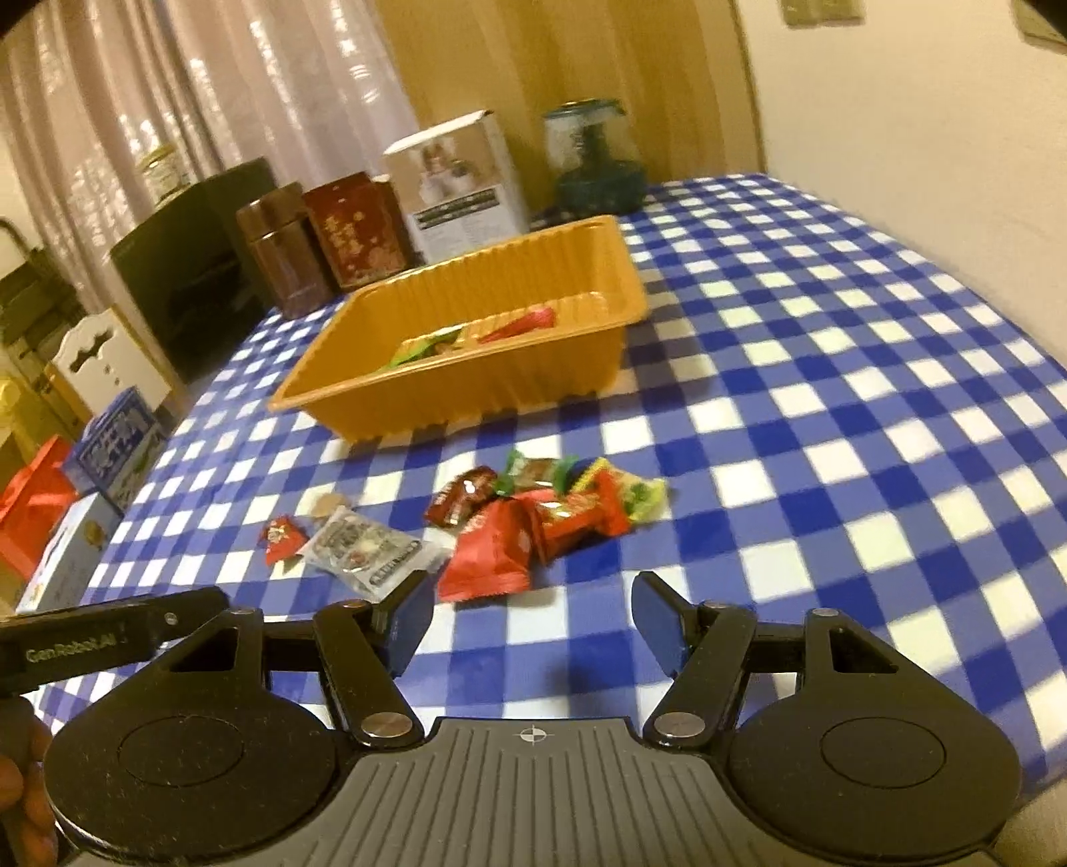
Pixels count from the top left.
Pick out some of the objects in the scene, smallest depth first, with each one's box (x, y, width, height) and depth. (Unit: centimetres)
1. red orange candy wrapper: [437, 499, 95, 103], 22.2 cm
2. red orange candy wrapper: [514, 472, 116, 93], 23.8 cm
3. yellow candy wrapper: [571, 457, 97, 67], 24.3 cm
4. clear plastic packet: [299, 506, 149, 96], 25.1 cm
5. green candy wrapper: [495, 449, 83, 47], 27.5 cm
6. brown candy wrapper: [424, 466, 73, 63], 27.5 cm
7. red orange candy wrapper: [260, 516, 48, 50], 29.1 cm
8. red orange candy wrapper: [478, 307, 78, 37], 30.6 cm
9. green candy wrapper: [385, 325, 78, 44], 39.6 cm
10. orange plastic basket: [269, 217, 379, 225], 43.6 cm
11. white cardboard box: [384, 110, 145, 153], 54.3 cm
12. glass jar: [544, 99, 104, 119], 54.9 cm
13. brown canister: [235, 182, 103, 137], 58.6 cm
14. glass jar: [137, 143, 52, 64], 69.1 cm

